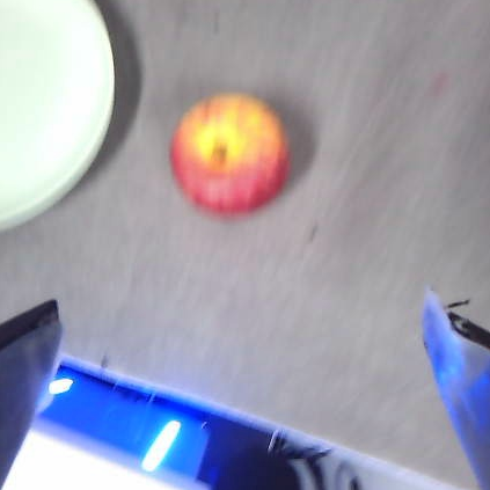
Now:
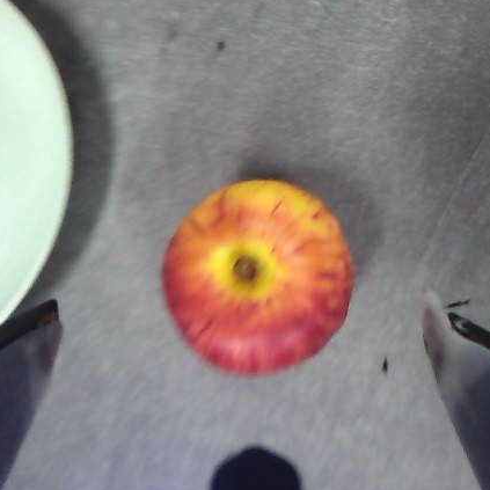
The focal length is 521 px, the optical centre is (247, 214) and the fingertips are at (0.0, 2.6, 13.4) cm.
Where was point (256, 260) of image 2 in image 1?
[227, 143]
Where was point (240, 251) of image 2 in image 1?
[217, 137]
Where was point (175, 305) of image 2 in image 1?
[176, 164]
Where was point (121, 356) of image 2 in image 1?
[140, 213]
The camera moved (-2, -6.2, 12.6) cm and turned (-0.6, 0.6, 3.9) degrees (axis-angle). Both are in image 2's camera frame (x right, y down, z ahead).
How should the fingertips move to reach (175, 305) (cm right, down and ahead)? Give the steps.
In image 1: (176, 164)
Lens distortion: small
Without the rotation = (176, 164) rotated by (0.6, -0.6, -3.9) degrees = (167, 164)
Disparity in y = 164 - 305 = -141 px
Pixels from centre = 164 - 214 = -50 px
Depth = (focal length · move down - pixels from centre · move ahead) / disparity = (521 · (-6.2) - (-50) · 12.6) / (-141) = (-3230.2 - (-630)) / (-141) = -2600.2 / (-141) = 18.4 cm
Right of the camera = (x - centre x) · depth / focal length = (175 - 247) · 18.4 / 521 = -2.5 cm
Down from the camera = (y - centre y) · depth / focal length = (305 - 214) · 18.4 / 521 = 3.2 cm
From the fingertips = (right, down, depth) - fingertips = (-2.5, 3.2, 18.4) - (0.0, 2.6, 13.4) = (-2.5, 0.6, 5.0) cm
Between the fingers? no
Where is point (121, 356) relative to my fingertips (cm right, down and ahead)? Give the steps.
In image 1: (140, 213)
Lens distortion: small
Without the rotation = (140, 213) rotated by (0.6, -0.6, -3.9) degrees = (134, 215)
Disparity in y = 215 - 356 = -141 px
Pixels from centre = 215 - 214 = 1 px
Depth = (focal length · move down - pixels from centre · move ahead) / disparity = (521 · (-6.2) - 1 · 12.6) / (-141) = (-3230.2 - 12.6) / (-141) = -3242.8 / (-141) = 23.0 cm
Right of the camera = (x - centre x) · depth / focal length = (121 - 247) · 23.0 / 521 = -5.6 cm
Down from the camera = (y - centre y) · depth / focal length = (356 - 214) · 23.0 / 521 = 6.3 cm
From the fingertips = (right, down, depth) - fingertips = (-5.6, 6.3, 23.0) - (0.0, 2.6, 13.4) = (-5.6, 3.7, 9.6) cm
Between the fingers? no
